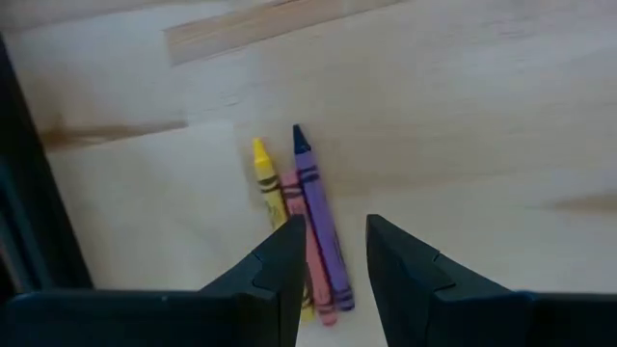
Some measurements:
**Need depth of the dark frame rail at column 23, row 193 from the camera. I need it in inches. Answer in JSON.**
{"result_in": 6.3}

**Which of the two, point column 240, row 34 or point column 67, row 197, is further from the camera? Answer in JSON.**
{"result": "point column 67, row 197"}

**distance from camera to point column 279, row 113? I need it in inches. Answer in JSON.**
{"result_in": 5.7}

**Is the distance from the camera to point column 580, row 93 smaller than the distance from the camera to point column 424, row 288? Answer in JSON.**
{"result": false}

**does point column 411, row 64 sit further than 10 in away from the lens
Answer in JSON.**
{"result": false}

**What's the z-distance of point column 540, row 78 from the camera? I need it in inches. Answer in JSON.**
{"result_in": 4.9}

